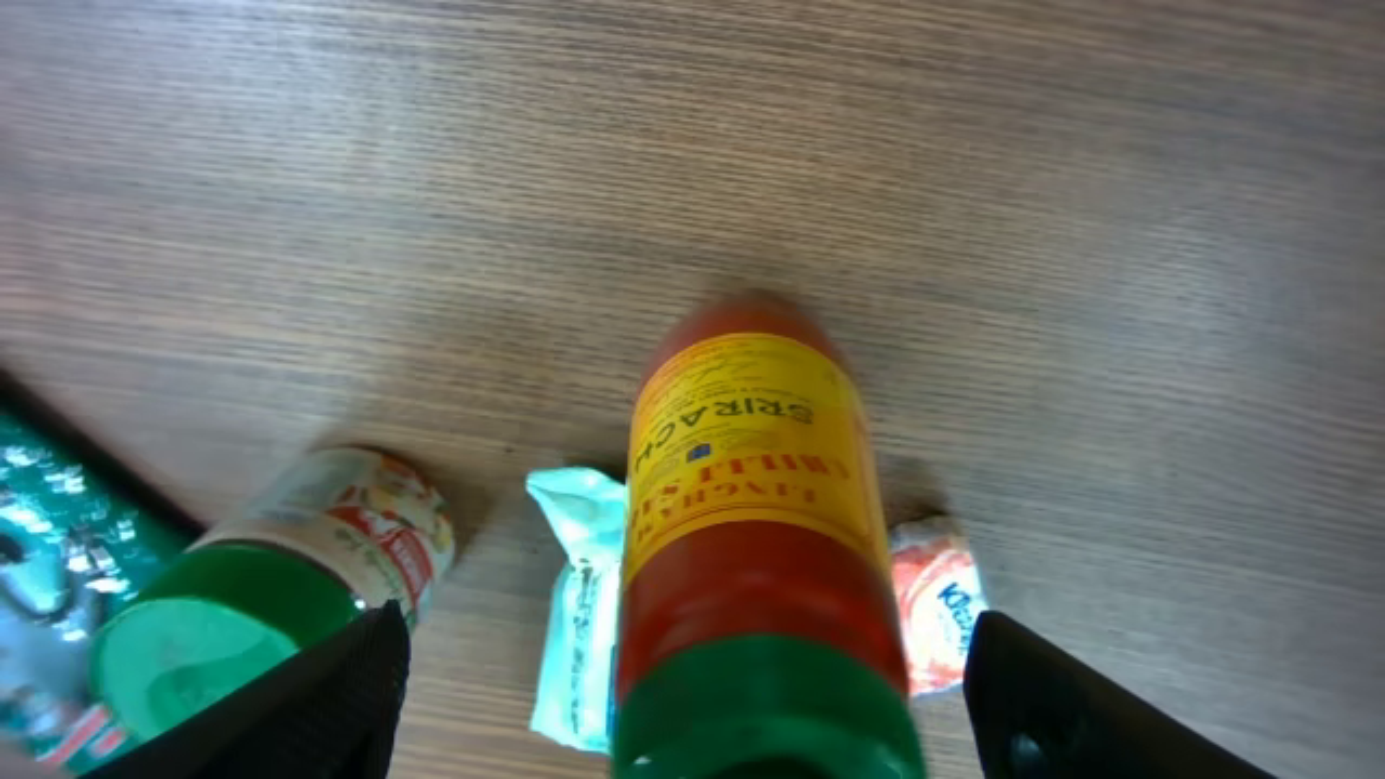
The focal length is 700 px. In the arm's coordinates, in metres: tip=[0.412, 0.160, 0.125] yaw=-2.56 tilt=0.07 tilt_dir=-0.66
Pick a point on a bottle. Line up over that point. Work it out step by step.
Bottle: at (762, 678)
Going straight down, the gripper lands at: (684, 645)
Error right in the image ≈ 0.010 m
Error up in the image ≈ 0.001 m
Image right, in the arm's axes = (cos(yaw), sin(yaw)) = (cos(-2.56), sin(-2.56)) = (-0.836, -0.549)
Image up, in the arm's axes = (-sin(yaw), cos(yaw)) = (0.549, -0.836)
Move = error right · image right + error up · image up = 0.010 · (-0.836, -0.549) + 0.001 · (0.549, -0.836) = (-0.008, -0.006) m
Target = tip + move = (0.412, 0.160) + (-0.008, -0.006) = (0.404, 0.154) m
Length of the move = √((-0.008)² + (-0.006)²) = 0.010 m
Lined up before the move (within 0.02 m)? 0.010 < 0.02, so yes
